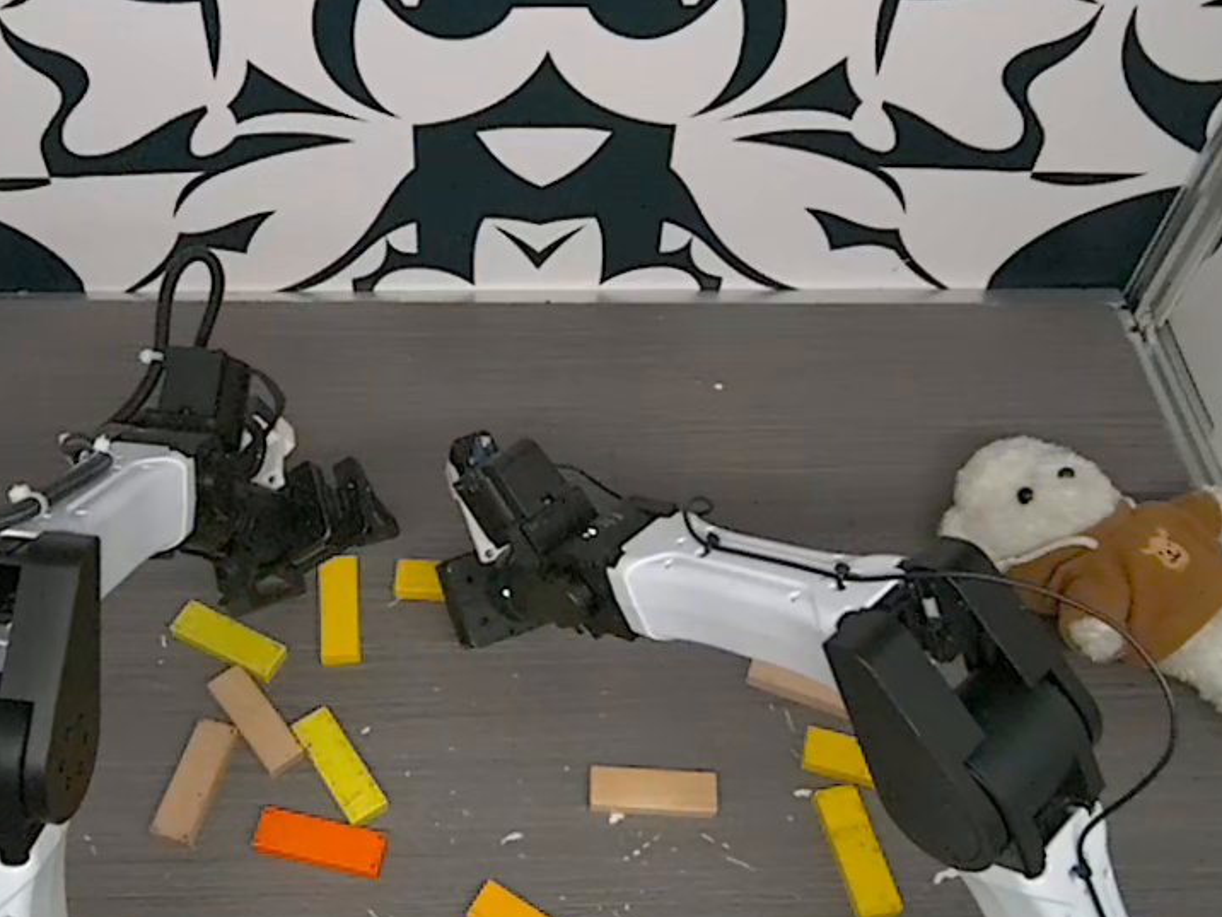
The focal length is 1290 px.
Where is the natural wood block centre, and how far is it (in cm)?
(611, 786), 91.8 cm
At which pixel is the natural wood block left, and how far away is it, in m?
(183, 808), 0.906 m
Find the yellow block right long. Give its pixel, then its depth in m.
(871, 888), 0.872 m
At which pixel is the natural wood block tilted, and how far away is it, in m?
(248, 706), 0.958 m
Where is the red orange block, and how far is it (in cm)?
(284, 832), 90.0 cm
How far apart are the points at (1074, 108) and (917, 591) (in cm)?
68.7
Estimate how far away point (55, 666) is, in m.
0.550
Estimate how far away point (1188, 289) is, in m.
1.230
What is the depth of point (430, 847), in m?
0.902
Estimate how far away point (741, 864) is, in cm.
89.7
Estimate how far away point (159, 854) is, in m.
0.894
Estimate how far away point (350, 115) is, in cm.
111.9
